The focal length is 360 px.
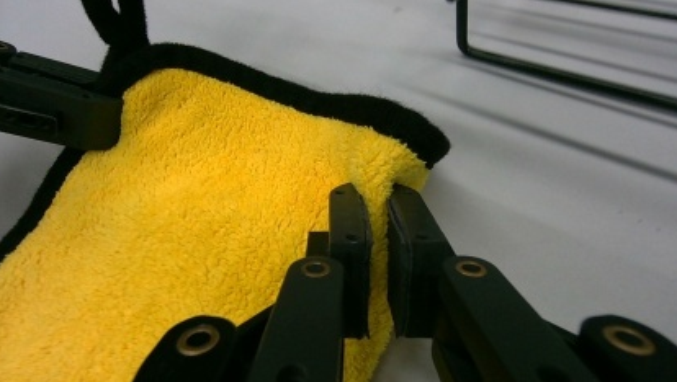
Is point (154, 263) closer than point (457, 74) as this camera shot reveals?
Yes

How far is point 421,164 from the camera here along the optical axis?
0.097 m

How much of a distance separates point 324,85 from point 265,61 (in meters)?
0.042

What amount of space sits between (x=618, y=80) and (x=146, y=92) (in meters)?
0.179

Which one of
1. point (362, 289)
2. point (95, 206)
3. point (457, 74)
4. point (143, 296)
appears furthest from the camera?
point (457, 74)

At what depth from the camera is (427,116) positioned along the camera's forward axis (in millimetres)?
142

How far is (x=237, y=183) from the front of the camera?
0.121 m

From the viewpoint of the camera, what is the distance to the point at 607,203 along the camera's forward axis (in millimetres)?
109

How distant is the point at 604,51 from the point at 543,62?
2.1 centimetres

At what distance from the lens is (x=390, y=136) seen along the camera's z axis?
9.5cm

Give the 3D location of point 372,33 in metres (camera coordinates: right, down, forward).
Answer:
(0.016, -0.077, 0.173)

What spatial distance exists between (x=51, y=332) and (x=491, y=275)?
117mm

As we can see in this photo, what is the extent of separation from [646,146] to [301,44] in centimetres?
15.1

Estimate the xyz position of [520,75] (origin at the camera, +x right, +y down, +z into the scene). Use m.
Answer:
(0.072, -0.046, 0.139)

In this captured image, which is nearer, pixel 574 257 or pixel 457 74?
pixel 574 257

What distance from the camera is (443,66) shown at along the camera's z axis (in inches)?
5.98

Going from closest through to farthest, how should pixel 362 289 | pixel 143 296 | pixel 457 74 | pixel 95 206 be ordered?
pixel 362 289 < pixel 143 296 < pixel 95 206 < pixel 457 74

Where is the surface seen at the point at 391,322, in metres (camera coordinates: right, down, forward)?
(0.013, 0.033, 0.089)

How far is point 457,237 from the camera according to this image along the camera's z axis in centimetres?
11.7

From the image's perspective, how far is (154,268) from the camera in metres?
0.102

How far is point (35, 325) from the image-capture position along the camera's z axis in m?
0.103

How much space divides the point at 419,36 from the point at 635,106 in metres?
0.088

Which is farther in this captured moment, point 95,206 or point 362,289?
point 95,206
